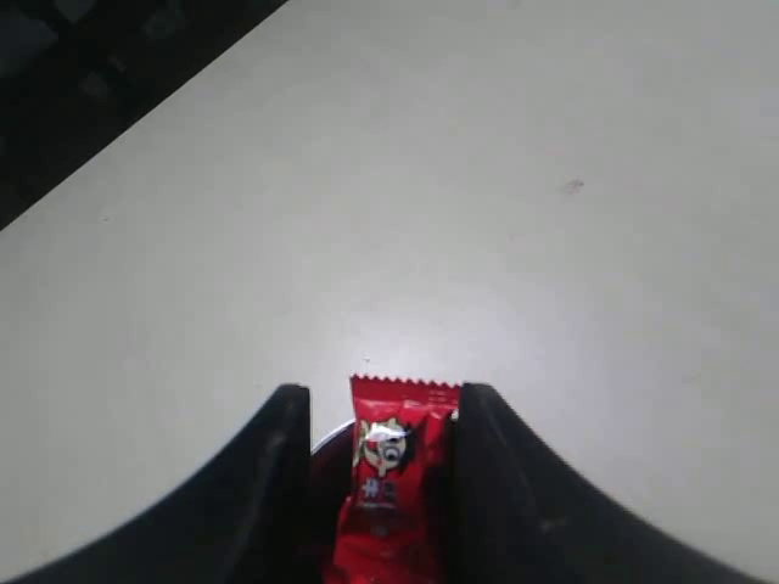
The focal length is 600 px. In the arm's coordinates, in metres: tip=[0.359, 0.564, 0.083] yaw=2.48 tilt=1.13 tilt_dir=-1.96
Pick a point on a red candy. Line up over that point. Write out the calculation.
Red candy: at (387, 540)
Where the gripper would land: (385, 425)
Error right in the image ≈ 0.000 m
Error up in the image ≈ -0.021 m
Image right, in the arm's axes = (cos(yaw), sin(yaw)) = (cos(2.48), sin(2.48)) = (-0.789, 0.614)
Image up, in the arm's axes = (-sin(yaw), cos(yaw)) = (-0.614, -0.789)
Move = error right × image right + error up × image up = 0.000 × (-0.789, 0.614) + (-0.021) × (-0.614, -0.789) = (0.013, 0.017) m
Target = tip + move = (0.359, 0.564) + (0.013, 0.017) = (0.372, 0.581) m
Distance to move = √(0.013² + 0.017²) = 0.021 m
Lined up to begin with (within 0.02 m)? 0.021 ≥ 0.02, so no
